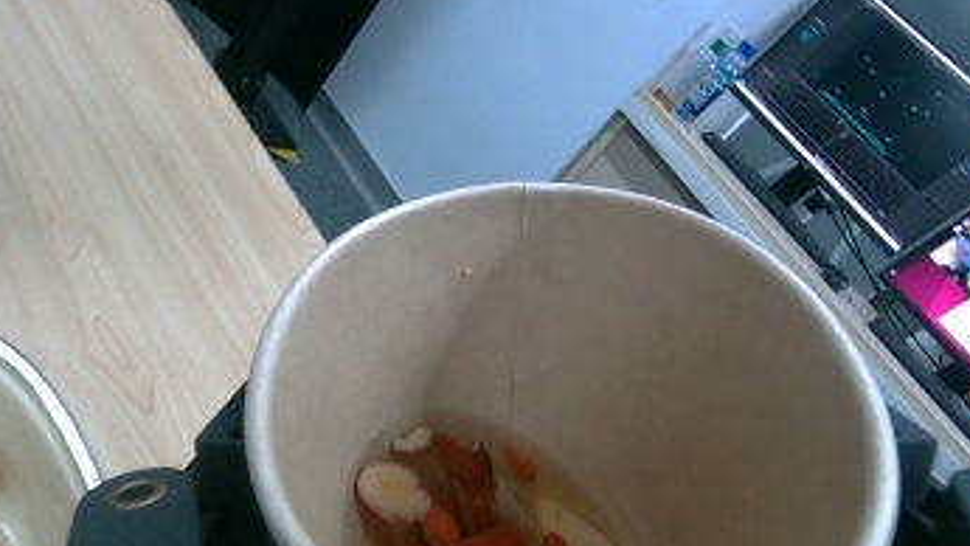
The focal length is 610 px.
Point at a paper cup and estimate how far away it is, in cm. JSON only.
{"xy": [577, 415], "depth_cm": 12.6}
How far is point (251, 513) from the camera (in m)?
0.073
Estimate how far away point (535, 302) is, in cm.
11.3
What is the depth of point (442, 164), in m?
1.663
